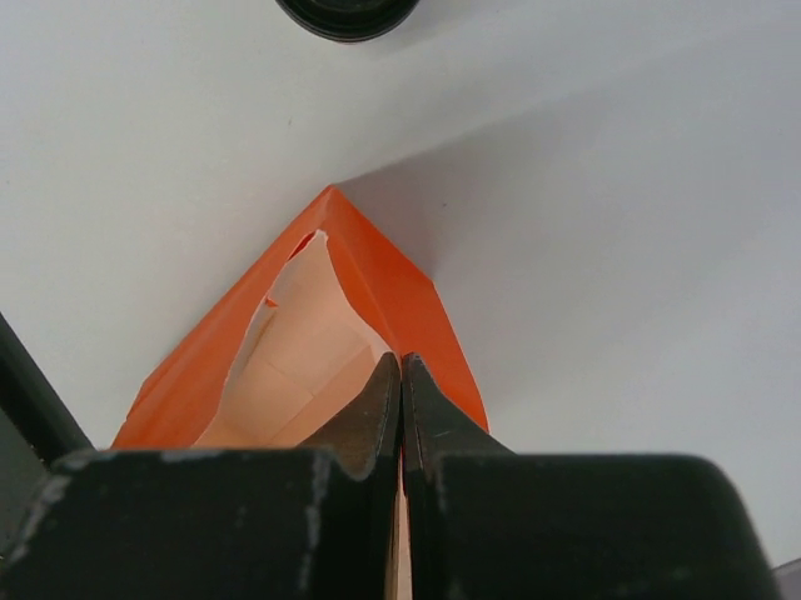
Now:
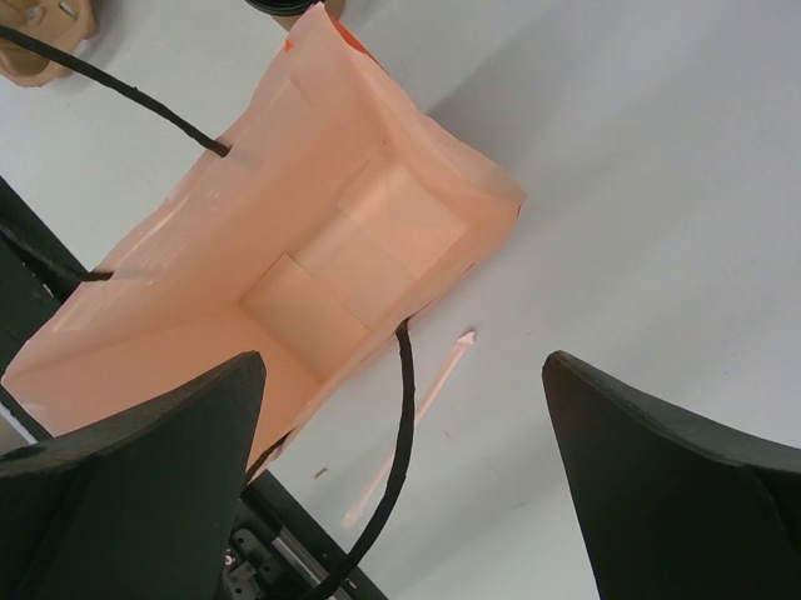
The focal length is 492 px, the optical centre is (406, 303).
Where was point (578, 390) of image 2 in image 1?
on the gripper
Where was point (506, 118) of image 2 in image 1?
[522, 220]
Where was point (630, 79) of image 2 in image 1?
[658, 225]
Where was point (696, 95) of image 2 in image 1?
[709, 264]
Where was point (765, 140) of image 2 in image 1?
[745, 328]
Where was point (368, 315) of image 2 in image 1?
[299, 378]
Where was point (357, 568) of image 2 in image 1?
out of view
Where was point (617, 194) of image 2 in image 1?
[598, 334]
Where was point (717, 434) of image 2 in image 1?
on the gripper
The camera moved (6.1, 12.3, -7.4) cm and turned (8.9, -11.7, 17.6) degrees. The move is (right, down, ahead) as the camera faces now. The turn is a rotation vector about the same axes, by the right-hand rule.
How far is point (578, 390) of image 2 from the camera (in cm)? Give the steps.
Match in image 1: it moves with the camera, so can't triangulate
Depth ≈ 12.0 cm
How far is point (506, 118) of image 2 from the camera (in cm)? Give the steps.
Match in image 1: (522, 220)
Lens distortion: small
Without the rotation = (522, 220) rotated by (-8.9, 11.7, -17.6) degrees = (609, 245)
Parallax in y = 245 - 118 = 127 px
Pixels from centre = 245 - 303 = -58 px
Depth = (focal length · move down - pixels from centre · move ahead) / parallax = (492 · 12.3 - (-58) · (-7.4)) / 127 = (6051.6 - 429.2) / 127 = 5622.4 / 127 = 44.3 cm
